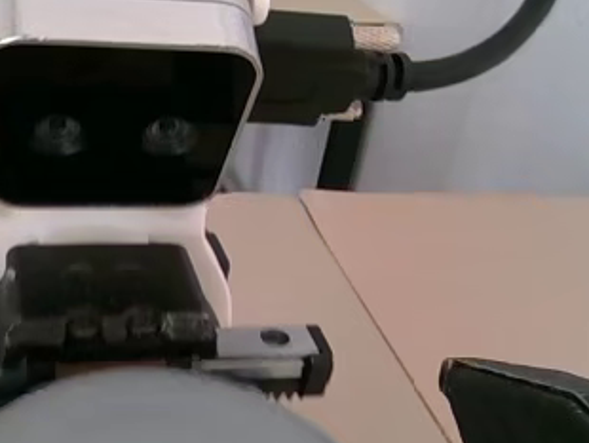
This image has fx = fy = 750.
Query: Is the surface at [361, 337] more distant from the camera than 120cm? Yes or no?
Result: no
Query: How far does the surface at [348, 265] lie from the point of view of this shot?
Result: 60.7cm
Query: distance from camera to the surface at [103, 29]?
Result: 10.5cm
Query: Distance of the surface at [116, 419] from camera < 10cm? Yes or no?
Result: yes
Query: How much distance separates the camera from the surface at [208, 44]?
Result: 11.1cm
Query: I need to know if the surface at [194, 234] is closer than 8.1cm to the camera. Yes or no?
Result: no
Query: the depth at the surface at [217, 270]?
Result: 15.4cm
